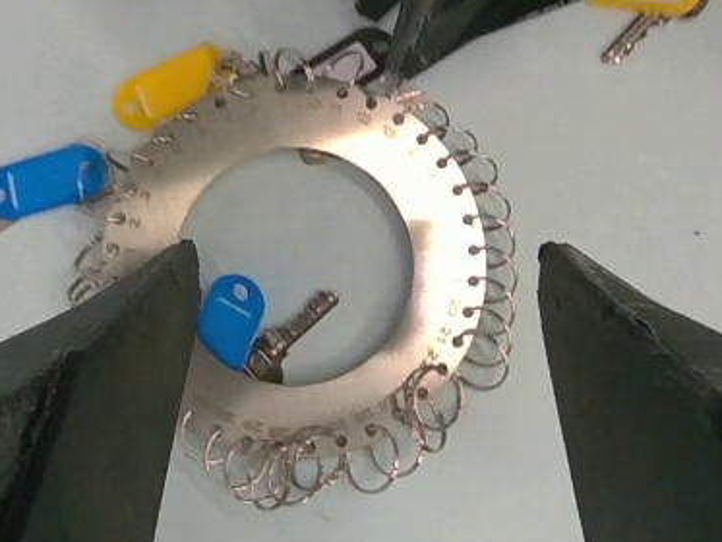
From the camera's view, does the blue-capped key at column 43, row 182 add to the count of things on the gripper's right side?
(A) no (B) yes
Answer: (A)
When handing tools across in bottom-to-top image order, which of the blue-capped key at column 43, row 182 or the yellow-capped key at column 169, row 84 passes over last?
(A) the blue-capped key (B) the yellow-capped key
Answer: (B)
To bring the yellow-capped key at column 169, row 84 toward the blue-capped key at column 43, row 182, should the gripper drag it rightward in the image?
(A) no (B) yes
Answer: (A)
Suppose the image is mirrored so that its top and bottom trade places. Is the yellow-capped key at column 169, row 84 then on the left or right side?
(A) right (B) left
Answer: (B)
